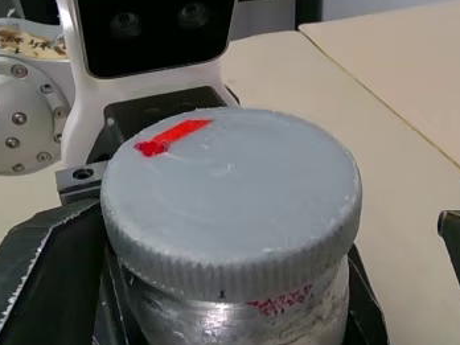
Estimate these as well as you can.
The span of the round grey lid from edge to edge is 0.04 meters.
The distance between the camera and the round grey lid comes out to 0.08 meters.
